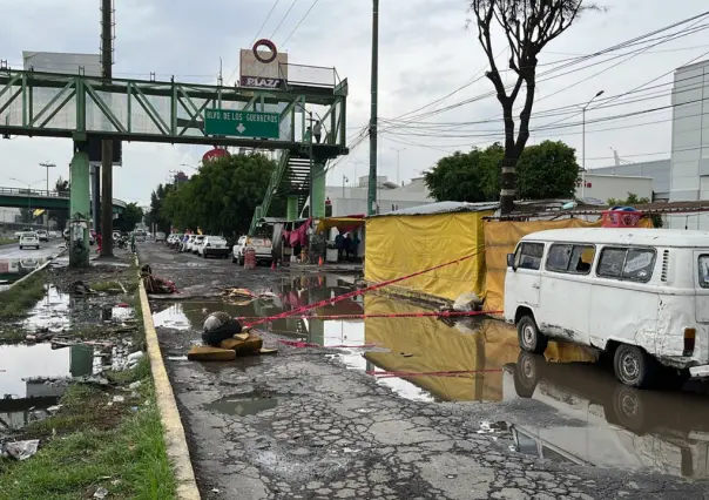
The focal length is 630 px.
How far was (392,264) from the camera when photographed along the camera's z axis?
19.5 metres

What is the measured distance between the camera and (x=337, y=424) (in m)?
6.21

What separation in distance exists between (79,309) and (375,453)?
1220 cm

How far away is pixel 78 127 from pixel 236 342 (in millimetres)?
22590

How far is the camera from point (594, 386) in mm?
7812

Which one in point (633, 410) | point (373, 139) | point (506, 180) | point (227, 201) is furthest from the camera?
point (227, 201)

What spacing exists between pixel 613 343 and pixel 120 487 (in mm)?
6043

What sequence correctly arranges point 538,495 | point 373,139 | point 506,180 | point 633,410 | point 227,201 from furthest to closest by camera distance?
point 227,201, point 373,139, point 506,180, point 633,410, point 538,495

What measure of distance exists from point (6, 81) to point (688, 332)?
94.4ft

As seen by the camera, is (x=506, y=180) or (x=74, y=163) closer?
(x=506, y=180)

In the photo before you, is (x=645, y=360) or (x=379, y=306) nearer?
(x=645, y=360)

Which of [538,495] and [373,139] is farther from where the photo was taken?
[373,139]

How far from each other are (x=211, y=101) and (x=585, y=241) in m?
24.1

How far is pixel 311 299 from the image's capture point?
17.9 m

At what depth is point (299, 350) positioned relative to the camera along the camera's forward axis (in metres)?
10.2

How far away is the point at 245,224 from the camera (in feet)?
172

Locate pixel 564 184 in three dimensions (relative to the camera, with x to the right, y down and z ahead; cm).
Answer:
(1219, -379, 3669)

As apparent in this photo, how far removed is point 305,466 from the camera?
507 centimetres

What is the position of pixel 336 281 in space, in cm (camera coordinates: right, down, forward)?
(-71, 121, 2450)

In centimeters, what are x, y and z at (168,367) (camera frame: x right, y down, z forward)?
(-261, 165, 883)

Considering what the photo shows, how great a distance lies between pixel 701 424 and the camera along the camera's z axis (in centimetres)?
636

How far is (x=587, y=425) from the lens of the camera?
630 centimetres

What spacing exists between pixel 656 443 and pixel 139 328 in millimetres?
9632
